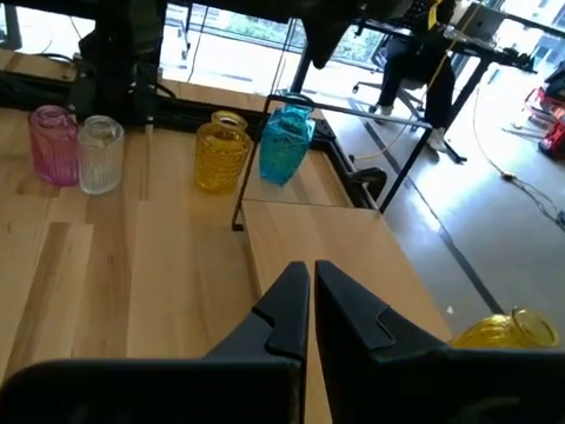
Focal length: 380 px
The z-distance from the camera to the spot at pixel (477, 77) is 2.96 metres.
From the lens, the spot at pixel (471, 191) is about 2.73 metres away.
The spot at pixel (367, 104) sits 3.37 metres from the camera.
The spot at pixel (268, 186) sits 0.57 metres from the camera.
From the lens, the spot at pixel (546, 230) is about 2.60 metres away.
The spot at pixel (85, 315) is at a depth of 0.34 metres.
In this image, the depth of the spot at pixel (511, 192) is roughly 2.90 metres.
Going straight from the spot at pixel (477, 77) to the spot at pixel (511, 192) covers 0.93 metres.
